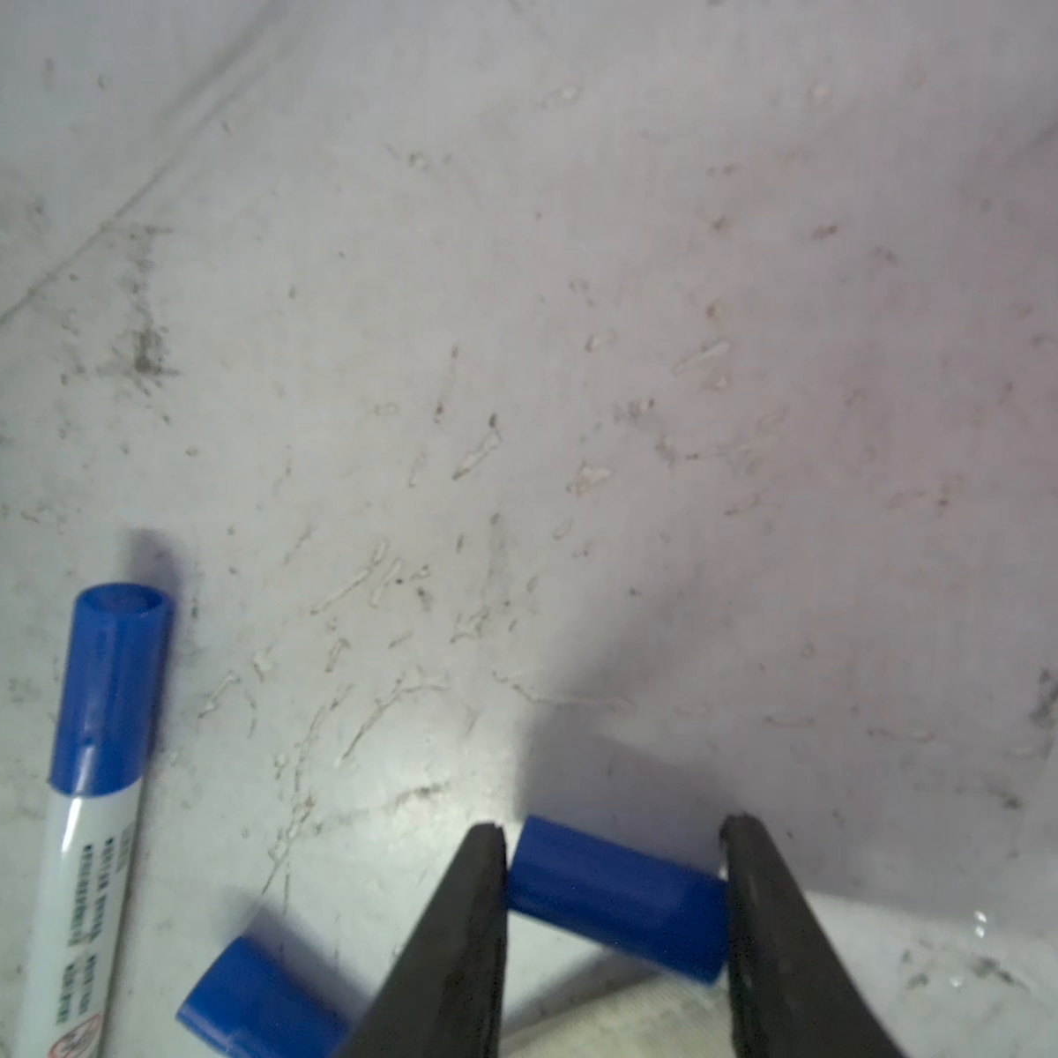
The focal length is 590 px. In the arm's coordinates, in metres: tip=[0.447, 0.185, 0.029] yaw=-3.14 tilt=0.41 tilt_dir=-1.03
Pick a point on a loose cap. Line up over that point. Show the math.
Loose cap: at (617, 897)
Where the gripper would land: (604, 851)
Offset right in the picture ≈ 0.004 m
Offset up in the picture ≈ -0.003 m
Picture right, in the arm's axes = (cos(yaw), sin(yaw)) = (cos(-3.14), sin(-3.14)) = (-1.000, -0.002)
Picture up, in the arm's axes = (-sin(yaw), cos(yaw)) = (0.002, -1.000)
Move = offset right × picture right + offset up × picture up = 0.004 × (-1.000, -0.002) + (-0.003) × (0.002, -1.000) = (-0.004, 0.003) m
Goal = tip + move = (0.447, 0.185) + (-0.004, 0.003) = (0.443, 0.188) m
Length of the move = √((-0.004)² + 0.003²) = 0.005 m
Lined up already (within 0.02 m)? 0.005 < 0.02, so yes
